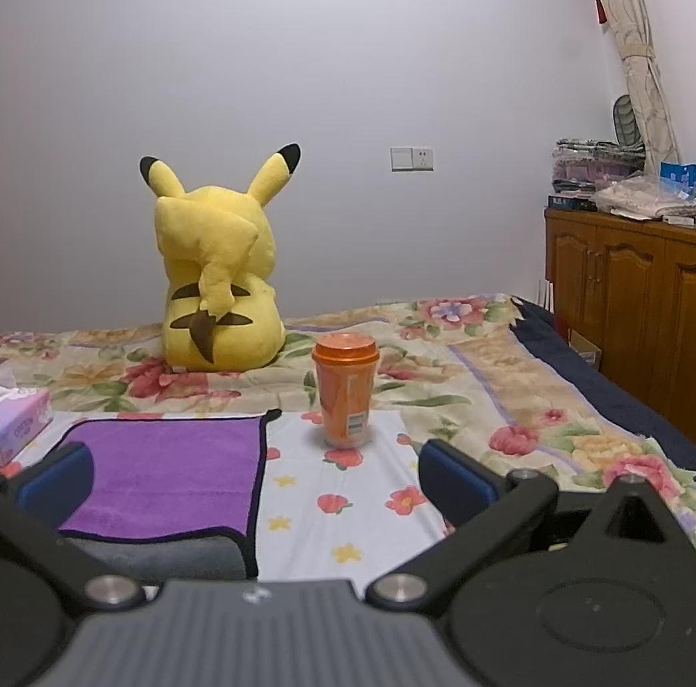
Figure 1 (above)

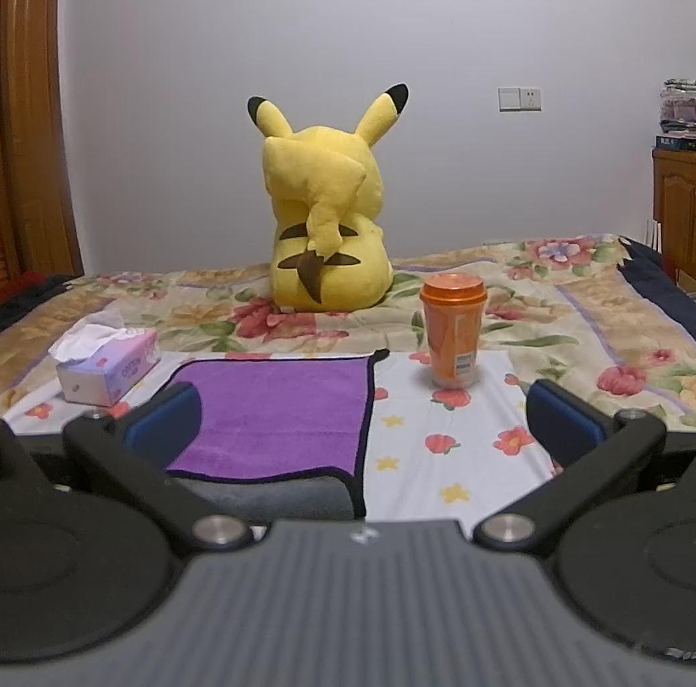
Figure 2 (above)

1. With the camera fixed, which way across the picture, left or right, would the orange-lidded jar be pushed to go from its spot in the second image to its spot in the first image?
left
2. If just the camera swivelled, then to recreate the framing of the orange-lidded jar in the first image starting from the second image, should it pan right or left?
right
